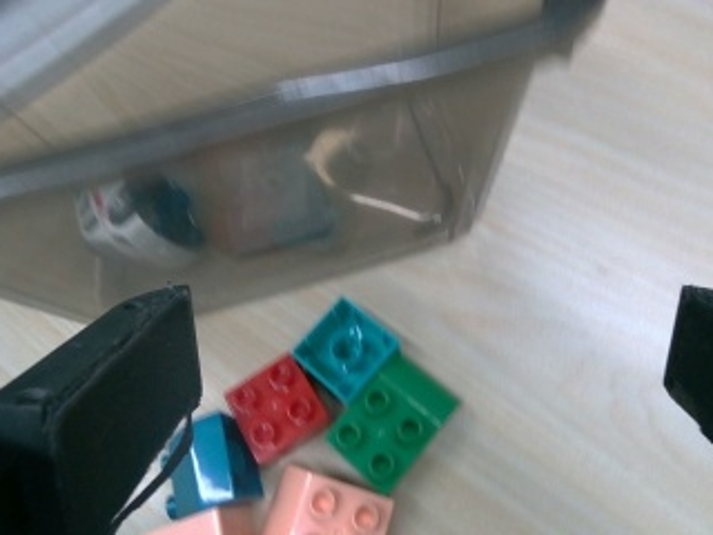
From where the picture was taken, the teal brick at (346, 344) is about 198mm away.
The depth of pixel (290, 360) is 198mm.
From the lens, pixel (497, 511) is about 181mm away.
Relative to the camera, the red brick at (279, 406) sits at a depth of 191mm.
Taking depth into account, the green brick at (395, 420) and the teal brick at (346, 344) are 36mm apart.
The distance from the camera to pixel (411, 402) is 184mm.
Of the pair the bin wall at (252, 190) and the green brick at (395, 420), the one farther out is the green brick.
